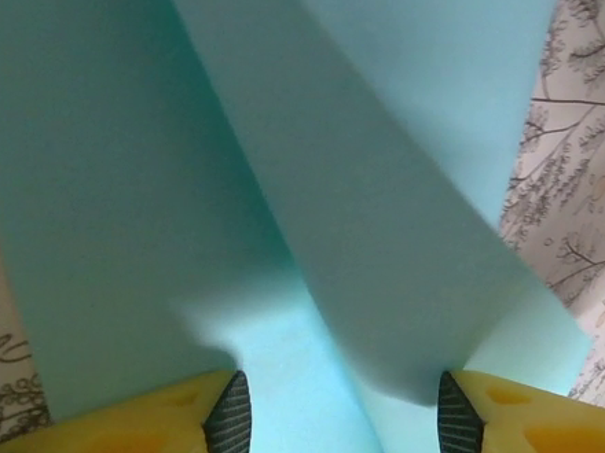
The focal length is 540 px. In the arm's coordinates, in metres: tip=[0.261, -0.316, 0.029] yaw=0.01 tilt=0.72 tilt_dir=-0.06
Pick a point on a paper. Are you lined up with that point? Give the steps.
Paper: pixel (235, 115)
Spot straight below the gripper: (300, 353)
Gap right in the picture ≈ -0.010 m
Gap up in the picture ≈ 0.052 m
Picture right, in the arm's axes = (cos(yaw), sin(yaw)) = (cos(0.01), sin(0.01)) = (1.000, 0.010)
Picture up, in the arm's axes = (-sin(yaw), cos(yaw)) = (-0.010, 1.000)
Move = gap right * picture right + gap up * picture up = -0.010 * (1.000, 0.010) + 0.052 * (-0.010, 1.000) = (-0.011, 0.052) m
New position = tip + move = (0.261, -0.316) + (-0.011, 0.052) = (0.250, -0.264) m
Distance to move = sqrt((-0.011)^2 + 0.052^2) = 0.053 m
Lined up (within 0.02 m)? 0.053 >= 0.02, so no
